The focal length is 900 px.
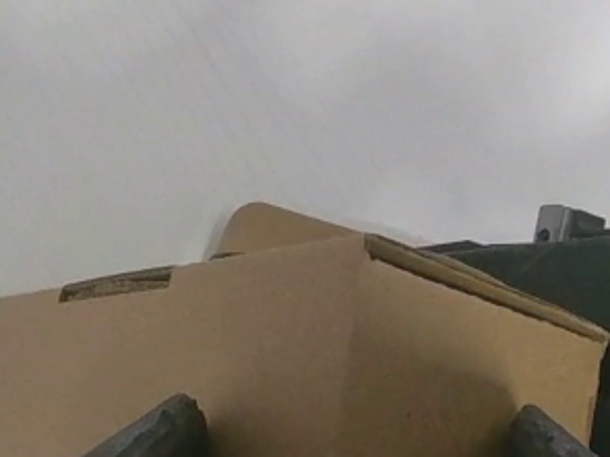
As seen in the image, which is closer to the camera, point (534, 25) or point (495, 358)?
point (495, 358)

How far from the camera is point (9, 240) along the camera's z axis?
0.279 meters

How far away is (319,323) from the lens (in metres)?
0.128

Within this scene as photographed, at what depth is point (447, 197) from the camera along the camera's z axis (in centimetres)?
36.6

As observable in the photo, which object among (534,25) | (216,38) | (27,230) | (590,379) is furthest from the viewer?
(534,25)

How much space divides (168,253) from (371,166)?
0.090 m

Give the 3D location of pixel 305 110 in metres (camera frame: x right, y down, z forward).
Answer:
(0.001, -0.043, 0.337)

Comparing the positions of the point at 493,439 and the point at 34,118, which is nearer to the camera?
the point at 493,439

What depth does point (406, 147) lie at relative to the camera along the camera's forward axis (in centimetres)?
35.8

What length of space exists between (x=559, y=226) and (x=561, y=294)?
0.063m

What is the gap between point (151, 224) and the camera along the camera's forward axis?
0.302 meters

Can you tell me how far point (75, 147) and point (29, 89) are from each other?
0.022m

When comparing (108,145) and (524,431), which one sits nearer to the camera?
(524,431)

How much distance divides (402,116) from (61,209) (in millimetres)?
141

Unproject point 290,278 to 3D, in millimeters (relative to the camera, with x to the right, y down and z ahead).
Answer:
(-2, 8, 137)

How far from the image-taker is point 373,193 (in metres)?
0.348

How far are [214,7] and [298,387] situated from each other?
22.1 cm

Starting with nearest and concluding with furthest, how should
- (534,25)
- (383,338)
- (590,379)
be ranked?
1. (383,338)
2. (590,379)
3. (534,25)

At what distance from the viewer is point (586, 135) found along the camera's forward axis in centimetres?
41.3

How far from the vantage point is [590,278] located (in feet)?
0.557

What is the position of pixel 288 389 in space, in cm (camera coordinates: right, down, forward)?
(-0.2, 2.4, 13.0)

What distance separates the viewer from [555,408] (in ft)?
0.461

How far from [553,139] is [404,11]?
3.67 inches
